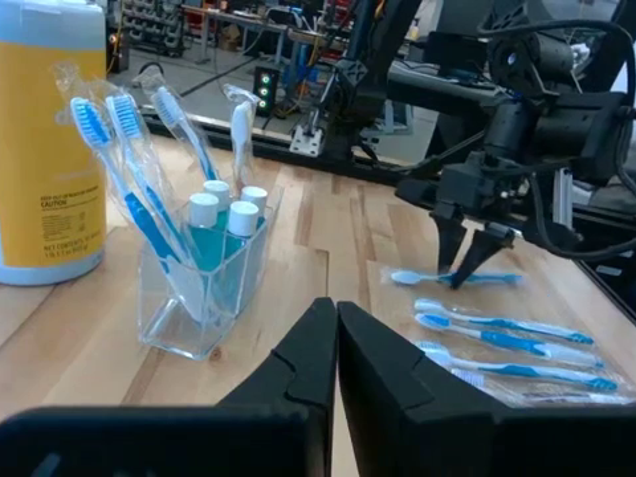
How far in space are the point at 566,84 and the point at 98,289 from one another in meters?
0.52

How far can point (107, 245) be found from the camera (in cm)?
44.2

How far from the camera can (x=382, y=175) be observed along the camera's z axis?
0.79 meters

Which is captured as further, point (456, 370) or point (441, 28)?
point (441, 28)

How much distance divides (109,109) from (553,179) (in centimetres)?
43.1

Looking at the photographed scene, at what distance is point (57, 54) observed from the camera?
0.947ft

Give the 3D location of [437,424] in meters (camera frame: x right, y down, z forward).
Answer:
(0.014, 0.021, 0.049)

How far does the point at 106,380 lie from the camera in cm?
30.0

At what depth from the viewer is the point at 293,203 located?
64.6cm

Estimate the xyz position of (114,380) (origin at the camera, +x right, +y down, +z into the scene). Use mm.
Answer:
(-148, 103, 301)

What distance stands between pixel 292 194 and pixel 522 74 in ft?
1.15

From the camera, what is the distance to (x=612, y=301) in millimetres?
587

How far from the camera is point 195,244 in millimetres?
343

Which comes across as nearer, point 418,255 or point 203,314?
point 203,314

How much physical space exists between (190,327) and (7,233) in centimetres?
16.8

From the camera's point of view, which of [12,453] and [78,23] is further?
[78,23]

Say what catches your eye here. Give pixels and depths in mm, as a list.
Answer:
- jar [21,147]: 304 mm

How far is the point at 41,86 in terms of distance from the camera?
29.1 cm
